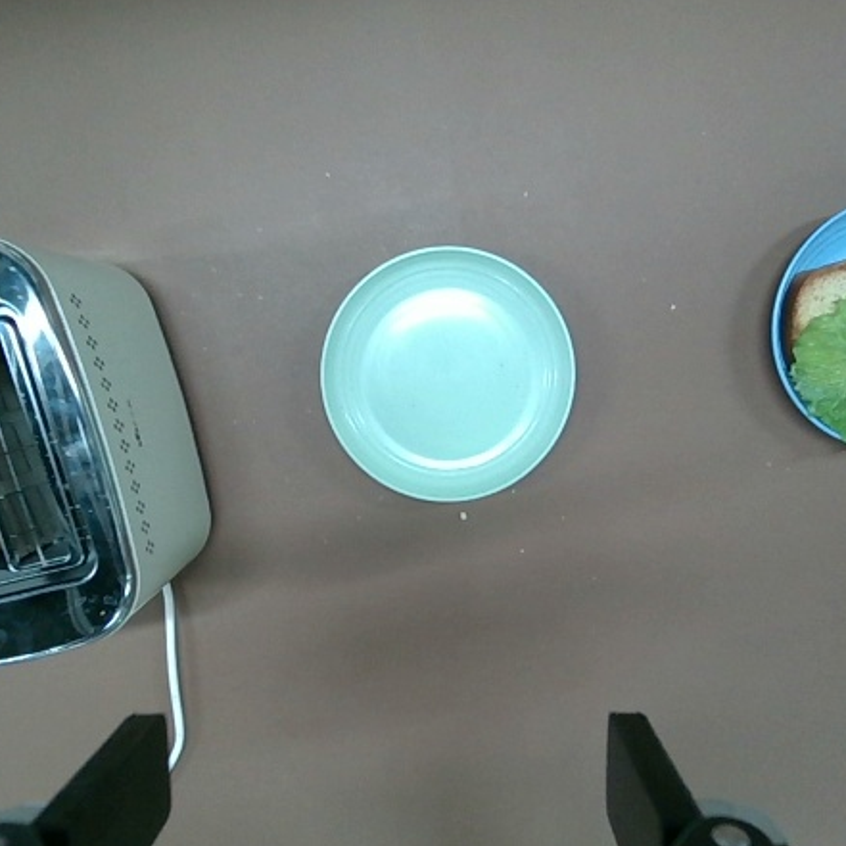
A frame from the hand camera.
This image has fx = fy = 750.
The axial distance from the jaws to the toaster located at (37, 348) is 26.2 centimeters.
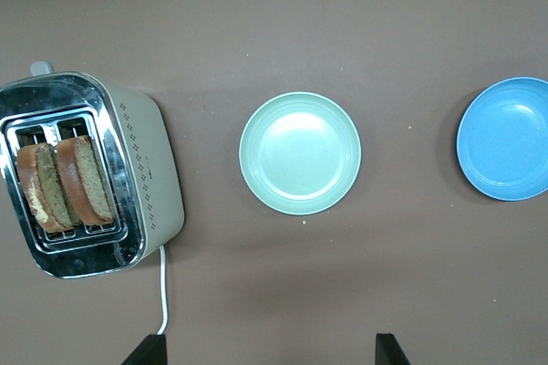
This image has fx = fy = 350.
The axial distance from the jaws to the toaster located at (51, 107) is 26.0 centimeters.
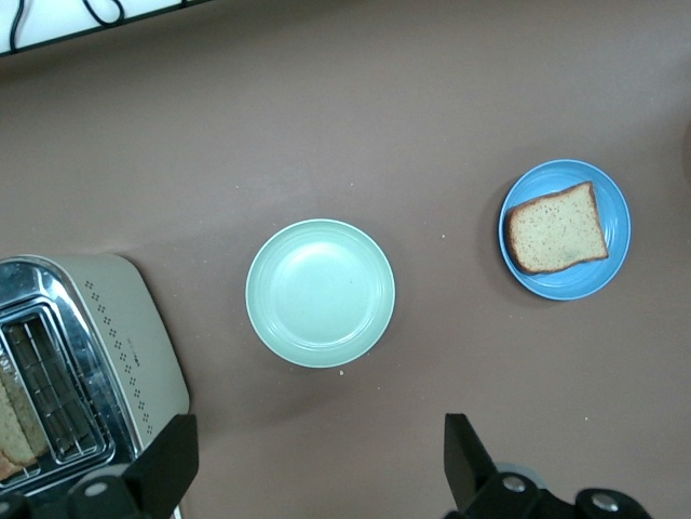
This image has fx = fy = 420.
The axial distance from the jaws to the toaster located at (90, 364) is 21.3 centimeters.
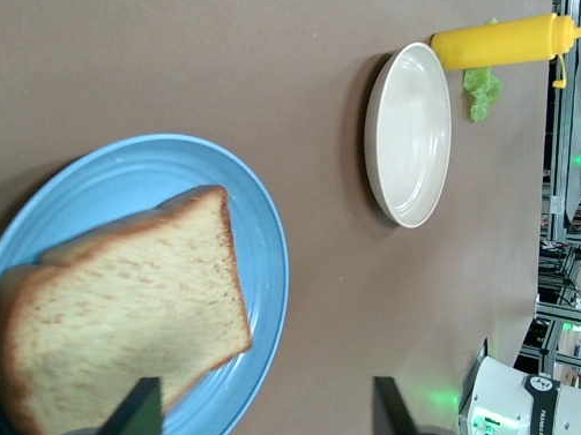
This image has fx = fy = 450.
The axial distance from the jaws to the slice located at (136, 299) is 6.6 centimeters.
